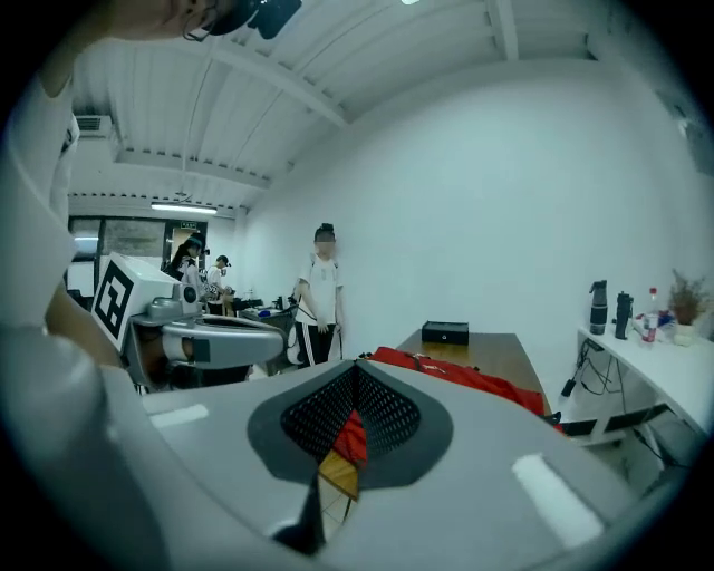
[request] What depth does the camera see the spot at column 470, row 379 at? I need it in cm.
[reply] 34
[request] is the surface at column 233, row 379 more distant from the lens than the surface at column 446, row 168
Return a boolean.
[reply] false
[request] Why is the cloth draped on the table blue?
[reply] It's not blue; it's red.
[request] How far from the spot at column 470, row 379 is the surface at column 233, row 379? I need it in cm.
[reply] 48
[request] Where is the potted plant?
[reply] It is on the white table on the right, next to a bottle.
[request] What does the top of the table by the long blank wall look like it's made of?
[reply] It looks like it's made of wood.
